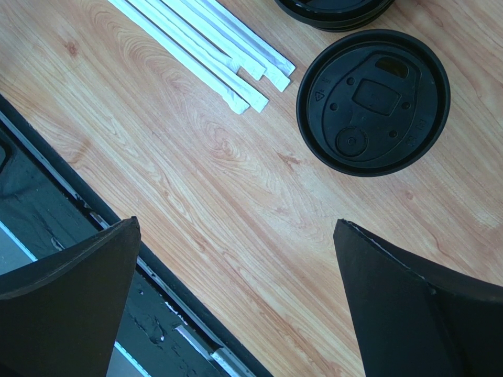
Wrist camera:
Input: Ignore everything else; how wide is the black plastic lid? Reply in plain English.
Output: It's about 87 millimeters across.
Input: Guess how far the black plastic lid is from the lens. Reply in plain English.
Output: The black plastic lid sits about 199 millimeters away.
